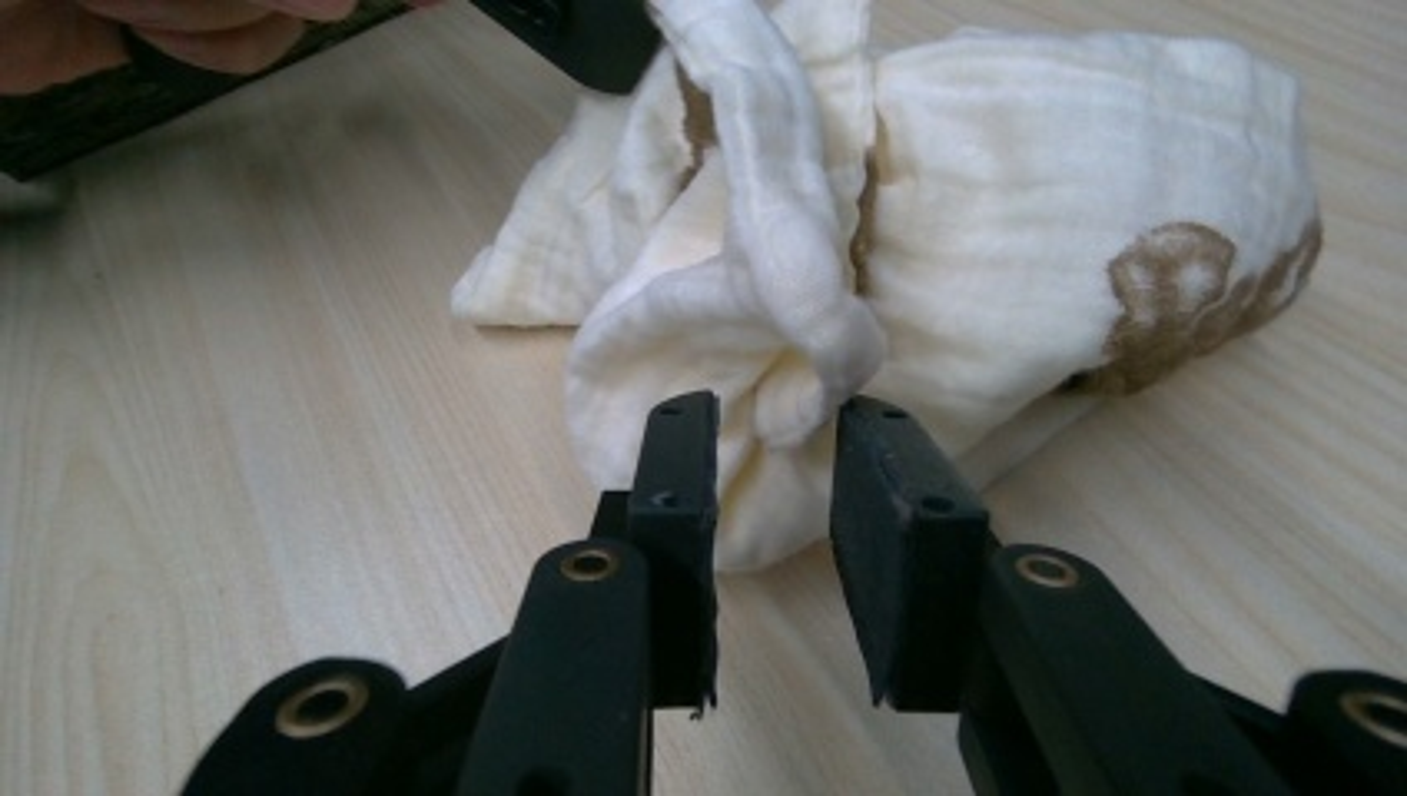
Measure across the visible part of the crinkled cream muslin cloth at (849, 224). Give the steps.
Real size: about 11.5 cm
Endpoints: (569, 386), (1170, 40)
Size in the image = sqrt((1170 - 569)^2 + (386 - 40)^2) = 693 px
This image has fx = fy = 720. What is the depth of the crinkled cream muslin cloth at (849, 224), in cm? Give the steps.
Distance = focal length * real size / size in the image = 720 * 11.5 / 693 = 11.9 cm
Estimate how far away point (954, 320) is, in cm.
12.0
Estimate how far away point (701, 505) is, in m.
0.073
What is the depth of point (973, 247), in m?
0.120
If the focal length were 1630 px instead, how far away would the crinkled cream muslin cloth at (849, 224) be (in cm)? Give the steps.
Distance = focal length * real size / size in the image = 1630 * 11.5 / 693 = 27.0 cm
